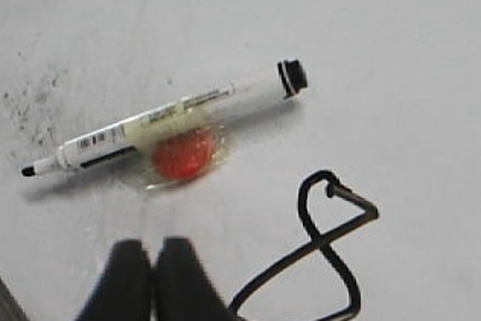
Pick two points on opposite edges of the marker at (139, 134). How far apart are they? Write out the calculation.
True span ≈ 13.6 cm
Endpoints: (26, 176), (305, 73)
Span in the image = sqrt((305 - 26)^2 + (176 - 73)^2) = 297 px
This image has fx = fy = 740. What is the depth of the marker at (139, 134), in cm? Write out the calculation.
Depth = focal length * true span / span in the image = 740 * 13.6 / 297 = 33.9 cm
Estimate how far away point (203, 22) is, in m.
0.369
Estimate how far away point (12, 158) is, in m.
0.381
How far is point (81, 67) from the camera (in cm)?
39.4
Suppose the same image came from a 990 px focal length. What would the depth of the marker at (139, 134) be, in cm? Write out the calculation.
Depth = focal length * true span / span in the image = 990 * 13.6 / 297 = 45.3 cm
